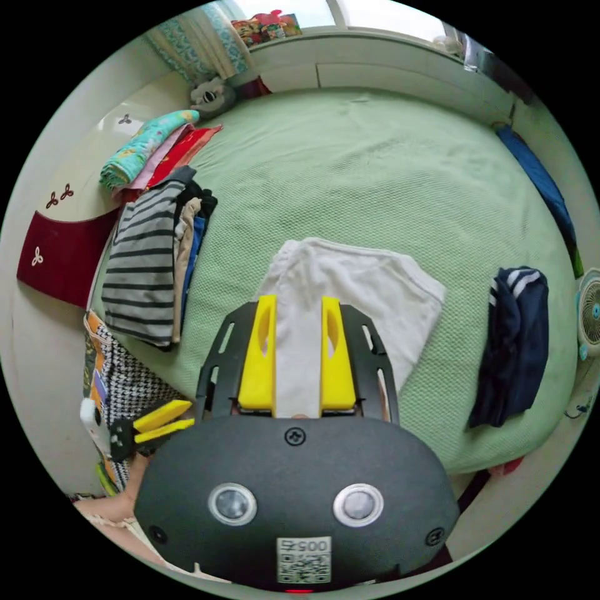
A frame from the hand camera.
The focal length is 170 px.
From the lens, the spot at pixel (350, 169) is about 332 mm away.
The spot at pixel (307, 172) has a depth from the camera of 355 mm.
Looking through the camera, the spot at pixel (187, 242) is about 323 mm away.
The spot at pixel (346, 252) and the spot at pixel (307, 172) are 248 mm apart.
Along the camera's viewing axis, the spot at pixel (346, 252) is 290 mm out.
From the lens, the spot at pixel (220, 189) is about 415 mm away.
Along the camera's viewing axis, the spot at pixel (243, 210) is 368 mm out.
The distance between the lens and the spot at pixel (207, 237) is 375 mm.
